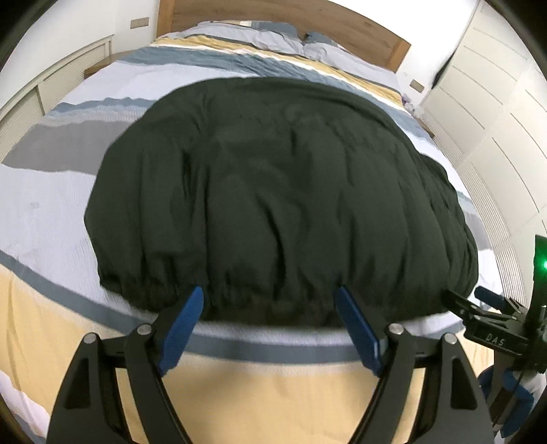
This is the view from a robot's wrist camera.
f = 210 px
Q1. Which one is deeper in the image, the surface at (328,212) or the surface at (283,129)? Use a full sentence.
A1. Of the surface at (283,129) and the surface at (328,212), the more distant from the viewpoint is the surface at (283,129).

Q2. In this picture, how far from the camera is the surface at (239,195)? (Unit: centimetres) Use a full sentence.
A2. Along the camera's viewing axis, the surface at (239,195) is 13.4 centimeters out.

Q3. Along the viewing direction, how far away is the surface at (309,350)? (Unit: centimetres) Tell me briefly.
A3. The surface at (309,350) sits 20.8 centimeters from the camera.

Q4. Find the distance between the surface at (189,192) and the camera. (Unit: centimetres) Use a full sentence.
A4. From the lens, the surface at (189,192) is about 12.9 centimeters away.

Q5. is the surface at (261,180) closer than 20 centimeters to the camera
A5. yes

